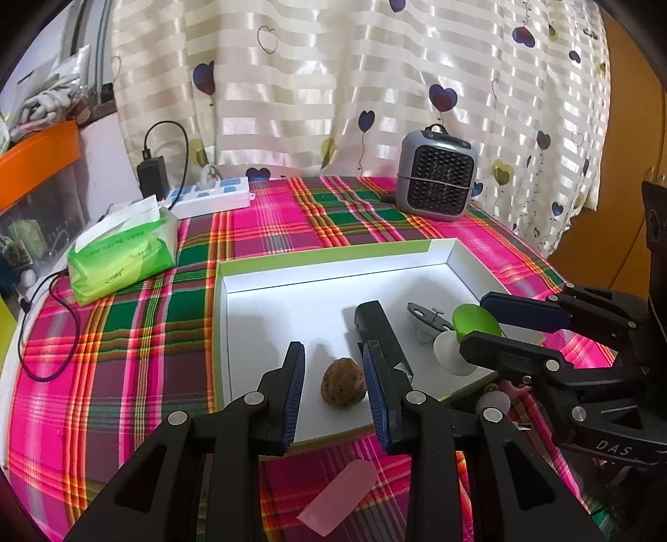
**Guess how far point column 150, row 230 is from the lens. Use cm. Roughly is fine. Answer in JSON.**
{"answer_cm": 22}

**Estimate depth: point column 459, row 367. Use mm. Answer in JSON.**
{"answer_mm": 125}

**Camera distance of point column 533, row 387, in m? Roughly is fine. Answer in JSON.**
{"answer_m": 0.08}

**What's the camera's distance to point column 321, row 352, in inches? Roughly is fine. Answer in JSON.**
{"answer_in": 7}

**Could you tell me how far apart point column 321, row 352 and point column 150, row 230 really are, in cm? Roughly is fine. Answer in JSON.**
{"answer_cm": 22}

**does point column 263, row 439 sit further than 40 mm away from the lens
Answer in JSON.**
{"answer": true}

